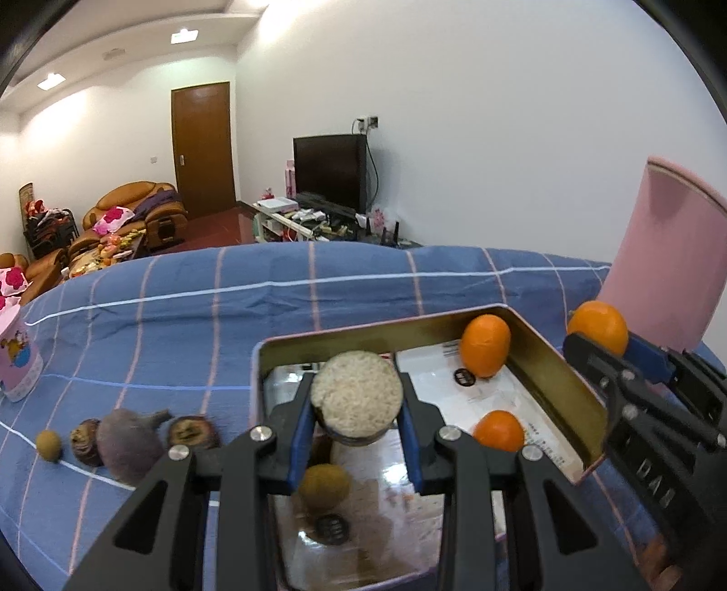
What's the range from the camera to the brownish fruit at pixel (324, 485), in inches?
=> Around 4.6 inches.
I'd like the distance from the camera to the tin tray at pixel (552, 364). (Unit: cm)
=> Around 16.4 centimetres.
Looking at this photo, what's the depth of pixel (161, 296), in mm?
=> Around 222 millimetres.
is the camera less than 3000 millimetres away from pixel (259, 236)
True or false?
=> True.
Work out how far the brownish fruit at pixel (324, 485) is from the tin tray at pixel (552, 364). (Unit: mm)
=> Around 173 millimetres.
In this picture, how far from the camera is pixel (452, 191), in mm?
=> Around 1101 millimetres.
